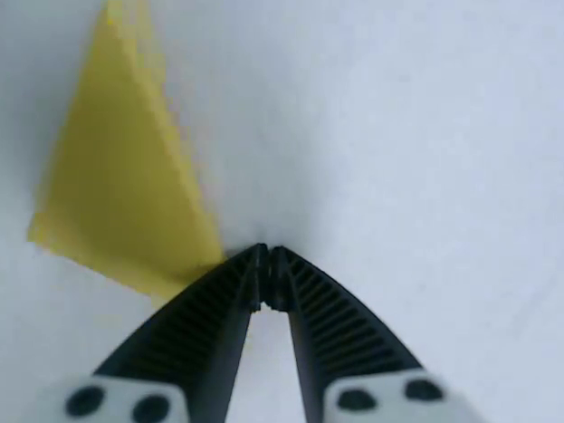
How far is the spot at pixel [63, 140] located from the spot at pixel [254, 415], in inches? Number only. 5.3
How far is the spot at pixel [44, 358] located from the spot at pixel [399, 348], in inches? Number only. 5.4
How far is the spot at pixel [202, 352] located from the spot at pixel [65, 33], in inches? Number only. 3.1
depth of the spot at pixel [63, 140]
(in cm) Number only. 11.1
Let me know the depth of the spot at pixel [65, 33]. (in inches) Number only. 3.8
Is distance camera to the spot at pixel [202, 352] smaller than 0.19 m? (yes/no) yes
